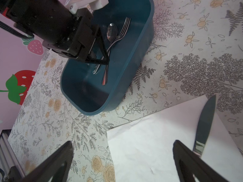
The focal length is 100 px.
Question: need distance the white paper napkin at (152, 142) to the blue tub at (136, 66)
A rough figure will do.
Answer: approximately 14 cm

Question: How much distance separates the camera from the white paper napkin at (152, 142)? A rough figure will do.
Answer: approximately 19 cm

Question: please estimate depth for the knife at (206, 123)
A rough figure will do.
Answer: approximately 16 cm

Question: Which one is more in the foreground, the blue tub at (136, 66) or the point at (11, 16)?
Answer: the point at (11, 16)

